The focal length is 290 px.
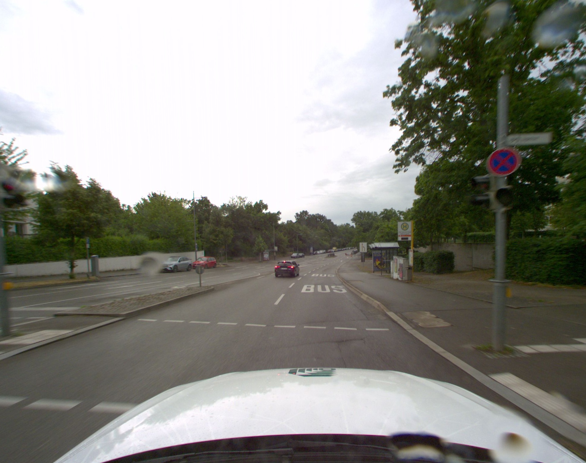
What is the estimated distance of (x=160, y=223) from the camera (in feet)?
137

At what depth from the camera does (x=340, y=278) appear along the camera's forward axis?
22010 millimetres

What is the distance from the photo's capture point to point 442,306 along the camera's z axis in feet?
25.3

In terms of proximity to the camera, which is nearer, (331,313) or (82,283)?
(331,313)

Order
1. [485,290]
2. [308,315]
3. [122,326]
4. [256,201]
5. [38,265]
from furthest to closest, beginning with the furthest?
[256,201], [38,265], [485,290], [308,315], [122,326]

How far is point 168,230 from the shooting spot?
45420 mm

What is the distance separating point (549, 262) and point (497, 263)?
341 centimetres

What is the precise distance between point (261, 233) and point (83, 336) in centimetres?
7342

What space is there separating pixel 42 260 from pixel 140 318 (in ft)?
77.1

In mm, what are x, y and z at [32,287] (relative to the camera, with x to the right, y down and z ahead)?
(-14326, 3131, 16504)

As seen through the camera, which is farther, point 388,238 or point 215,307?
point 388,238

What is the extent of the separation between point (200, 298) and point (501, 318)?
9264 millimetres

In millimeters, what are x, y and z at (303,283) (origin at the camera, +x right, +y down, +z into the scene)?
(711, 3296, 18176)

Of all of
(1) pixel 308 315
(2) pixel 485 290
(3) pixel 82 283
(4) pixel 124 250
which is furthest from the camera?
(4) pixel 124 250

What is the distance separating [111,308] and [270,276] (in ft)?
54.9

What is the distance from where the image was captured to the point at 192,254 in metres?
47.7

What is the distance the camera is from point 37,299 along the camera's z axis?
11339mm

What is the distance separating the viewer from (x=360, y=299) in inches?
411

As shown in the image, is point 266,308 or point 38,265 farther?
point 38,265

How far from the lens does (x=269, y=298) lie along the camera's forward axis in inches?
429

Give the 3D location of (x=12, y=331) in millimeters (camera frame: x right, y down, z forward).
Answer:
(-5302, 1884, 5621)

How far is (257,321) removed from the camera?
6.83 meters

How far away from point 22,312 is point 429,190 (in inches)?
787
